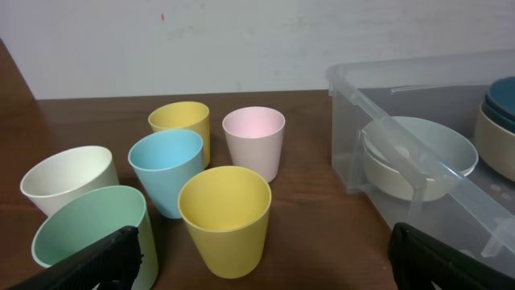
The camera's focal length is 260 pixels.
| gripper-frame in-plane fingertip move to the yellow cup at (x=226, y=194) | 1.2 inches left, 3.2 inches down. |
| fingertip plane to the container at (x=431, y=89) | 10.8 inches. |
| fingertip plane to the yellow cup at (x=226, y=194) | 5.3 inches. |
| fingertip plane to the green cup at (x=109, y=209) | 4.4 inches. |
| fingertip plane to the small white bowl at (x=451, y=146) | 7.8 inches. |
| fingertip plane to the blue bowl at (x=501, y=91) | 9.4 inches. |
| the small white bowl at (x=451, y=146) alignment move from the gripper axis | 8.8 inches right, 2.4 inches down. |
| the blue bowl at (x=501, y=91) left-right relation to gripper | Right. |
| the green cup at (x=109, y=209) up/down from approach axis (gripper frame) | 3.2 inches down. |
